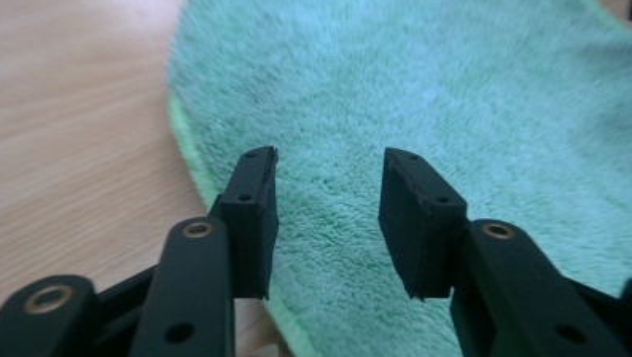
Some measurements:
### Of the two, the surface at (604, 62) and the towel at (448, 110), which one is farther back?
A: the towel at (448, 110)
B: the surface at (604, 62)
B

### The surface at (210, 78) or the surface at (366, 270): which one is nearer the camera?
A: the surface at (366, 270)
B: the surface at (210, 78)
A

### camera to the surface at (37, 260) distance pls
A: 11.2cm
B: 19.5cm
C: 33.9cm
A

